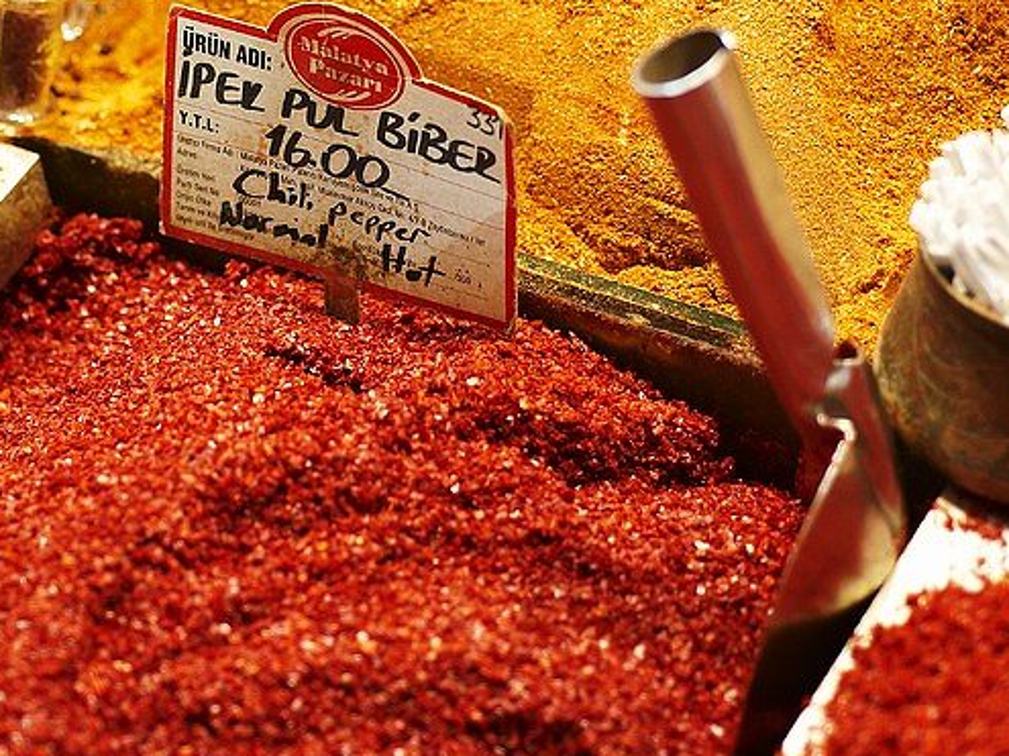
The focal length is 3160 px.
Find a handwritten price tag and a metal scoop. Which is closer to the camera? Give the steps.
Handwritten price tag: pixel (337, 162), depth ≈ 126.2 cm
Metal scoop: pixel (798, 371), depth ≈ 113.5 cm
Compare the depths: 113.5 < 126.2
Answer: metal scoop
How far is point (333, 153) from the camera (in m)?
1.26
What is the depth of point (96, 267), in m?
1.42
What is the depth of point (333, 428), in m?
1.25
